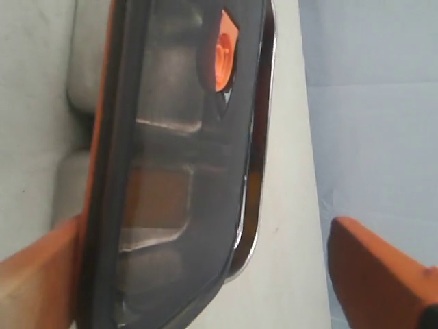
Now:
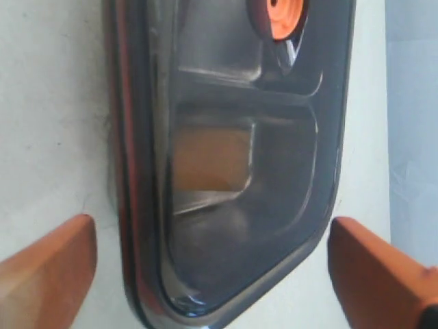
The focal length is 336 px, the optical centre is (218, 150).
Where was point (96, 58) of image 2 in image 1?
[55, 112]
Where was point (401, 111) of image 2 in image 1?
[325, 146]
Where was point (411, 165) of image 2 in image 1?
[337, 193]
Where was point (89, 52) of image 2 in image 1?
[49, 107]
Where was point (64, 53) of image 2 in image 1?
[26, 109]
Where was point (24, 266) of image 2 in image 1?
on the gripper
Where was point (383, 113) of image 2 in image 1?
[310, 148]
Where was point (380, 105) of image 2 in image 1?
[307, 141]
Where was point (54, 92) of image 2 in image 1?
[16, 143]
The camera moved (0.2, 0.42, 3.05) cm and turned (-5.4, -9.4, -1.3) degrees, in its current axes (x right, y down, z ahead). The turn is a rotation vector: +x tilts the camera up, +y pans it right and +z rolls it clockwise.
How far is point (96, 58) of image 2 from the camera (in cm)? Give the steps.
Same point in image 1: (55, 112)
Lens distortion: small
With the camera's turn undone = (55, 112) rotated by (5.4, 9.4, 1.3) degrees = (118, 80)
Shift in x = 118 - 96 = 22 px
Pixels from centre = 118 - 218 = -100 px
Depth = (focal length × move right - pixels from centre × move ahead) / shift = (336 × 0.2 - (-100) × 3.05) / 22 = (67.2 - (-305)) / 22 = 372.2 / 22 = 16.9 cm
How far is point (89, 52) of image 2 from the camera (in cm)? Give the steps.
Same point in image 1: (49, 107)
Lens distortion: small
With the camera's turn undone = (49, 107) rotated by (5.4, 9.4, 1.3) degrees = (113, 75)
Shift in x = 113 - 89 = 24 px
Pixels from centre = 113 - 218 = -105 px
Depth = (focal length × move right - pixels from centre × move ahead) / shift = (336 × 0.2 - (-105) × 3.05) / 24 = (67.2 - (-320.25)) / 24 = 387.45 / 24 = 16.1 cm
